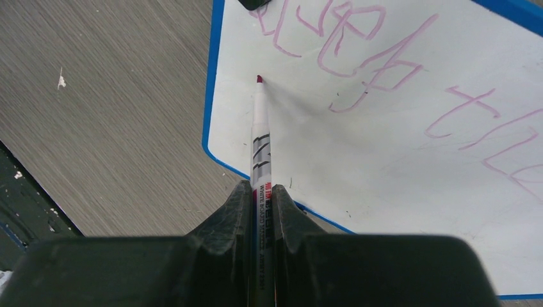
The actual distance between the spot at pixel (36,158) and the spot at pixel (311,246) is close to 37.3cm.
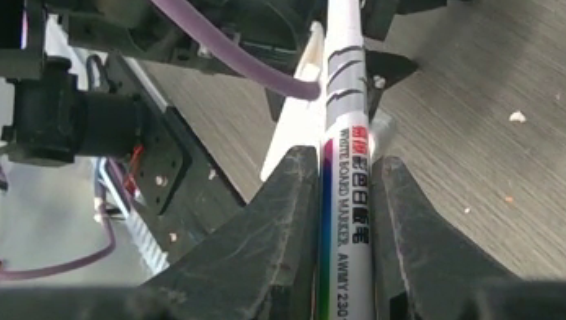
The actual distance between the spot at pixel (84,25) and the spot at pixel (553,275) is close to 26.4cm.
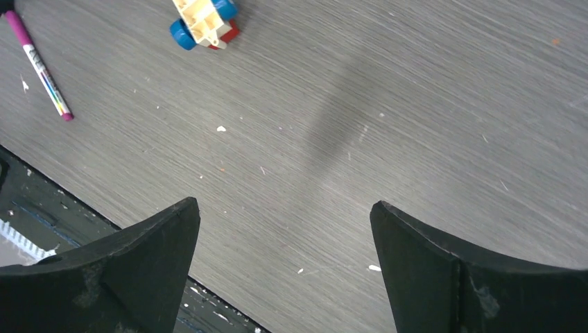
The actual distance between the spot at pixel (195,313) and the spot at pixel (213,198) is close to 16.5cm.
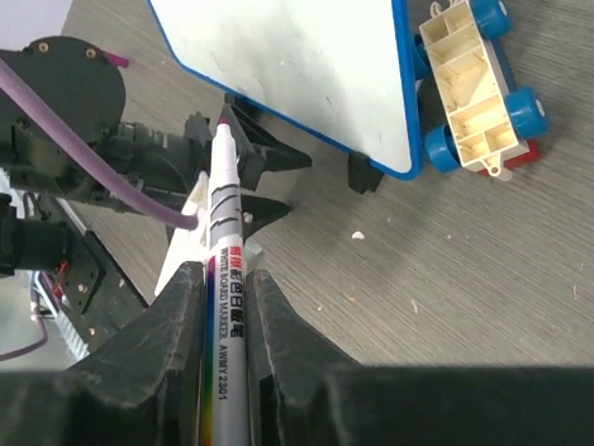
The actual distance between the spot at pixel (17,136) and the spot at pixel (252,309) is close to 19.6cm.
